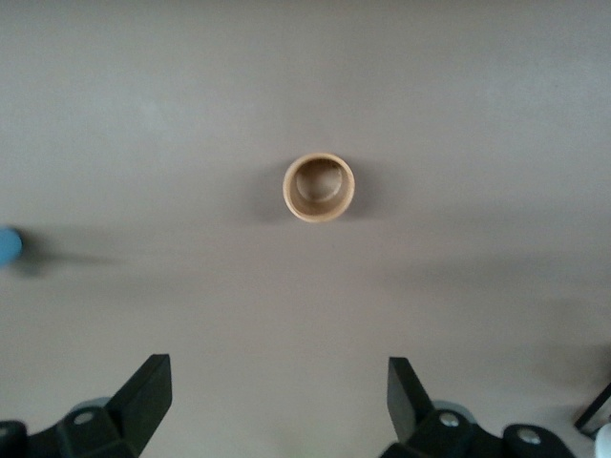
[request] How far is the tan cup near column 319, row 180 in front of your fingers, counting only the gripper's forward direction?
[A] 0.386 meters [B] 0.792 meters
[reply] A
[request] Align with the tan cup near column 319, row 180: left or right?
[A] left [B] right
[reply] B
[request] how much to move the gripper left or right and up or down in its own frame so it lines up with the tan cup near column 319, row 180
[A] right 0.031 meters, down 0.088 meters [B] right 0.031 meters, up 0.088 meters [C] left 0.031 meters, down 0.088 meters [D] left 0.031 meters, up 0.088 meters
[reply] B
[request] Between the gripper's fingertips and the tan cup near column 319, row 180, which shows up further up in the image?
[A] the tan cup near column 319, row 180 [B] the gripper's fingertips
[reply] A
